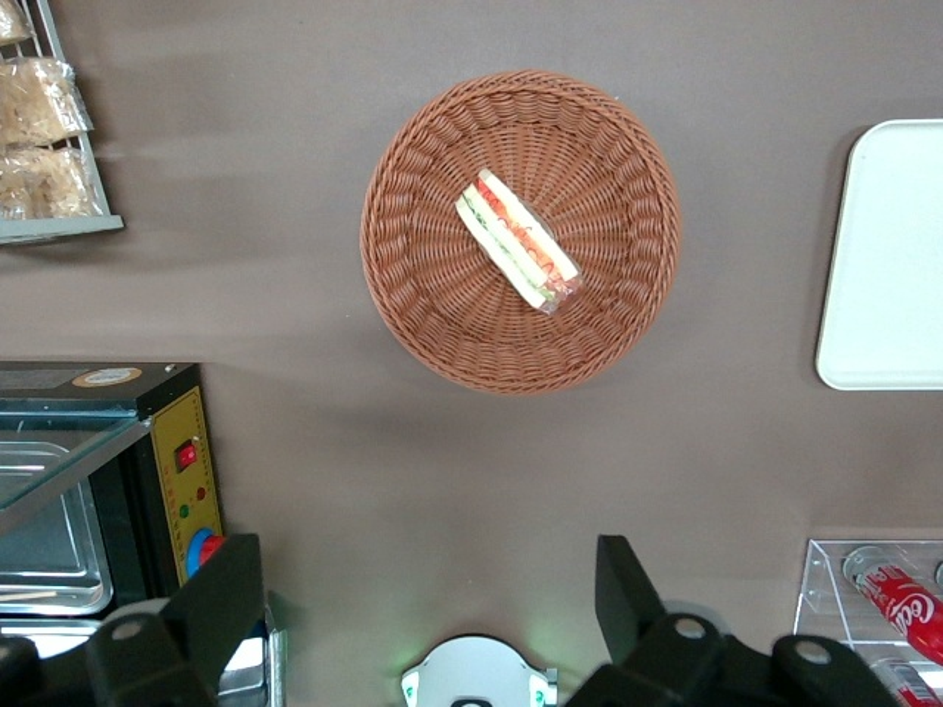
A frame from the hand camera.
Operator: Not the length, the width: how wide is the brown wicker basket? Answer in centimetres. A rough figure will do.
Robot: Roughly 29 centimetres.
